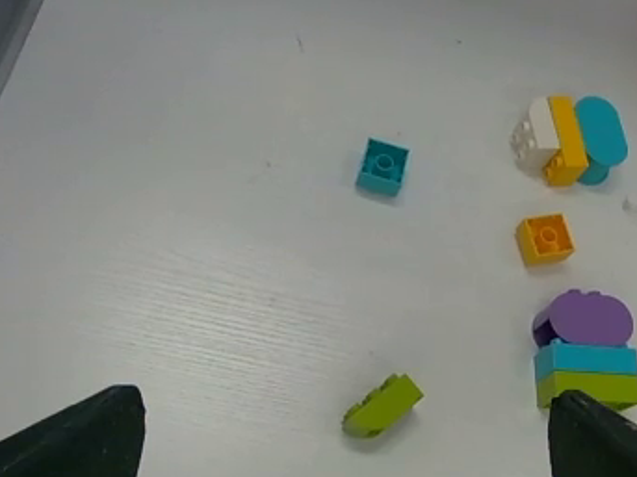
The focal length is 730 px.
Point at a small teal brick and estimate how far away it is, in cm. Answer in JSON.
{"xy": [558, 355], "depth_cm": 48.8}
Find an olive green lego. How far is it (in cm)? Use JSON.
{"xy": [394, 399], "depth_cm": 45.3}
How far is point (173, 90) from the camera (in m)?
0.536
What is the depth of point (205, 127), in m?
0.531
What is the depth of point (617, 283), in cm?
55.3
